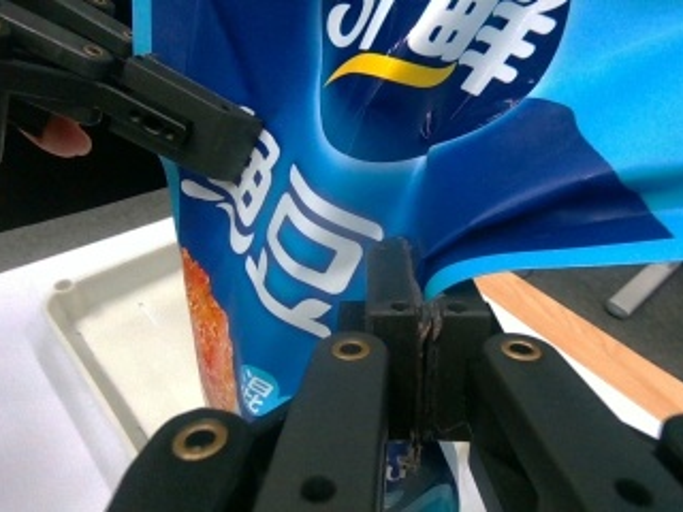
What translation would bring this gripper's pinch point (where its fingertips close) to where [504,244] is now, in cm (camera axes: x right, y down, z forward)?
(1.7, -0.9, -2.6)

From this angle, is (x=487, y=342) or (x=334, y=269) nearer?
(x=487, y=342)

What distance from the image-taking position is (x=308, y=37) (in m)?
0.126

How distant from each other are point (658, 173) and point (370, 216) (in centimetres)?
6.1

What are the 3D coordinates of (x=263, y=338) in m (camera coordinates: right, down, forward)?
(-0.026, 0.028, 0.159)

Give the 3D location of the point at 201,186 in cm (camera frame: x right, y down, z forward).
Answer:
(-4.4, -2.2, 15.0)

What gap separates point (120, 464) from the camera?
33.0 centimetres

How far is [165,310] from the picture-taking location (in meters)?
0.439

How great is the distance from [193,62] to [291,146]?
0.039 meters

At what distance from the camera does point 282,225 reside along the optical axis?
13.2cm

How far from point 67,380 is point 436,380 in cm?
38.3

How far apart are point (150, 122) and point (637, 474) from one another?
0.409ft

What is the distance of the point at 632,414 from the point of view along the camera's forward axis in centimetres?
38.6

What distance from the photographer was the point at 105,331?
0.414 m

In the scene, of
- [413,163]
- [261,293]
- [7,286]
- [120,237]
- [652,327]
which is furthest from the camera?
[652,327]

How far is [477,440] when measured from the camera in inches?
3.07

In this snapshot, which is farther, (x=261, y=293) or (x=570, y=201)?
(x=261, y=293)

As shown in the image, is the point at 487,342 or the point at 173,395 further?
the point at 173,395

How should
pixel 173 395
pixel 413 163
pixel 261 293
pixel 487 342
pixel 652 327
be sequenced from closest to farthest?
pixel 487 342 → pixel 413 163 → pixel 261 293 → pixel 173 395 → pixel 652 327

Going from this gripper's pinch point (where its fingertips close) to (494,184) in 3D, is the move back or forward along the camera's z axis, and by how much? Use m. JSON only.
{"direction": "back", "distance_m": 0.025}

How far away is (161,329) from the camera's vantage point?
1.385ft

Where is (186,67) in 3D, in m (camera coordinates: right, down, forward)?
(-0.045, -0.055, 0.136)

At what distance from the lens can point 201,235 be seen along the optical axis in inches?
6.42

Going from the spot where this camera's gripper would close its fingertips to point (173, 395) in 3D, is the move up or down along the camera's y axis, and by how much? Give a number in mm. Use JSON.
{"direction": "down", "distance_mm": 105}

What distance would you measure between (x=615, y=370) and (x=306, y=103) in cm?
45.3

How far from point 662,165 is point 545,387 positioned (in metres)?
0.040

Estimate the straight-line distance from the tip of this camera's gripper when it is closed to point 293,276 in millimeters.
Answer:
37
